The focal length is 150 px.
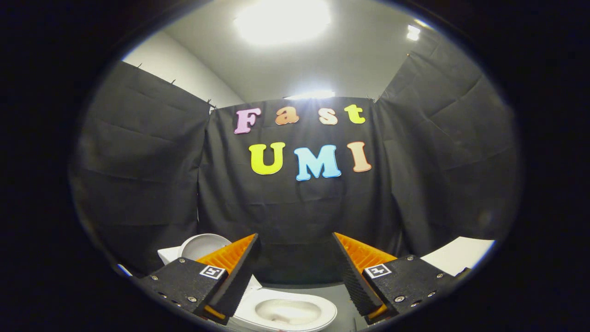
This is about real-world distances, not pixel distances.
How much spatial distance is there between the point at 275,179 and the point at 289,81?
9.129 ft

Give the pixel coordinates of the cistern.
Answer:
[167, 254]

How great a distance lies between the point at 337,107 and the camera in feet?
4.48

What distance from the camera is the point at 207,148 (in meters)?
1.23

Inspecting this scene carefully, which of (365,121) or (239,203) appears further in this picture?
(365,121)

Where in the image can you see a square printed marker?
(212, 271)

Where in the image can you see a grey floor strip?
(343, 295)

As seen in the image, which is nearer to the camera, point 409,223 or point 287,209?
point 409,223

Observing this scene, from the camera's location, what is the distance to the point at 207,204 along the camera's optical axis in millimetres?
1031

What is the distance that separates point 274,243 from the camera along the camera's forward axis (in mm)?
970

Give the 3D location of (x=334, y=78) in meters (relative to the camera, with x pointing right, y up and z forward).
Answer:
(0.737, 2.245, 2.523)

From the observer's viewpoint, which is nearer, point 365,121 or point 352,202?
point 352,202

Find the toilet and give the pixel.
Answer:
[286, 311]

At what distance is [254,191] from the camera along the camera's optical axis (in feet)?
3.63

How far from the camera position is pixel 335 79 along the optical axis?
2551 millimetres

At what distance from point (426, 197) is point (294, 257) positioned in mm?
989

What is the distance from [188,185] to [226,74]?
9.256 ft

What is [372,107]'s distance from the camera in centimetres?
133.4

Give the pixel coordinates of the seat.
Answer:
(329,312)

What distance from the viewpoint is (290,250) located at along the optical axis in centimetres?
94.5

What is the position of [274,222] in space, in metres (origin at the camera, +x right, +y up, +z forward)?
(-0.177, -0.413, 1.018)

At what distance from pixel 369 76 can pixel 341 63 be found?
71.4cm
